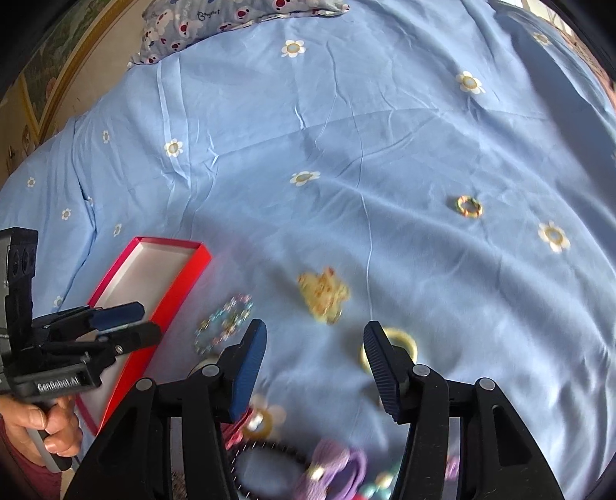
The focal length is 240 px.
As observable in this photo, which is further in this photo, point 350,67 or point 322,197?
point 350,67

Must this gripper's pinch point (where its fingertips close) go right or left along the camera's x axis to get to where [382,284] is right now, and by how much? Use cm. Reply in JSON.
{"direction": "right", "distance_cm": 5.2}

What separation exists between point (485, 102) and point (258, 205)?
397mm

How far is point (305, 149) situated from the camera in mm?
356

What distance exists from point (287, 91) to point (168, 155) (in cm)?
28.5

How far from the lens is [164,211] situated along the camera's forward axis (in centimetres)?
44.5

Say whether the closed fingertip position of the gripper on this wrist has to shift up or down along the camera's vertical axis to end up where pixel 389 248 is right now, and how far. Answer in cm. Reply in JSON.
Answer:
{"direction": "up", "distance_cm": 5.0}

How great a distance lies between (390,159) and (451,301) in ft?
0.729

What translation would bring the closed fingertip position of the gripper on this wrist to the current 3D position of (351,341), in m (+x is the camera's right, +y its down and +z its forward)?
(0.026, 0.020, 0.033)

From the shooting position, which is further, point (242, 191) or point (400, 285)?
point (242, 191)

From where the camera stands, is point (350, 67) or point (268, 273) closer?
point (268, 273)

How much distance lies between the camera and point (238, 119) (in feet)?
1.261

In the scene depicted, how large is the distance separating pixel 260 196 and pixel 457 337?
30.3 cm

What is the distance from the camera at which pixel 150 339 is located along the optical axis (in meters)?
0.135

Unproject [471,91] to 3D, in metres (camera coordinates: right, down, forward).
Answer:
(0.251, -0.273, 0.235)

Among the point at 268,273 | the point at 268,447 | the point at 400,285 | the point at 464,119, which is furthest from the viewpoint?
the point at 464,119

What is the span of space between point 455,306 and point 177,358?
9.84 inches

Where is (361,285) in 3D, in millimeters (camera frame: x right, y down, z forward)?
(38, 18, 185)

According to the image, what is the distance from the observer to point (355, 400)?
134 millimetres

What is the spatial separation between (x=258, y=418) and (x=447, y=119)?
0.431 m

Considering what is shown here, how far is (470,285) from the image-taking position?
0.491 ft

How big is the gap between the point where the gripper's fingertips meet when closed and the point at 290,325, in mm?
63

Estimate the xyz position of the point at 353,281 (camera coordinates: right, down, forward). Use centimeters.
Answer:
(3.3, 1.4, 19.0)

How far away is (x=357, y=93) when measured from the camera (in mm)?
315

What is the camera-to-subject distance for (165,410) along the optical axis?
5.8 centimetres

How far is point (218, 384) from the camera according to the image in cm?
6.9

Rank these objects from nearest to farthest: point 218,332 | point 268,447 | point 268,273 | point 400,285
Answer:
point 268,447 < point 400,285 < point 218,332 < point 268,273
